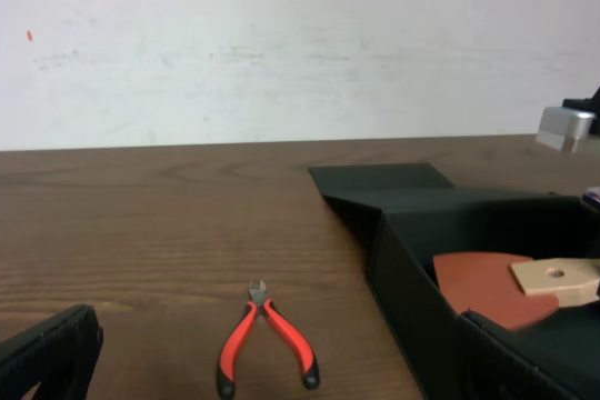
Ignoring sideways offset, the container at pixel column 408, row 267 is ahead of the fingertips along the gripper's axis by 5.8 in.
Ignoring sideways offset, the scraper at pixel column 486, row 281 is ahead of the fingertips along the gripper's axis by 5.6 in.
The left/right gap between the gripper fingers and the container at pixel column 408, row 267 measures 3.9 in right.
In the photo, the scraper at pixel column 486, row 281 is found to the right of the gripper.
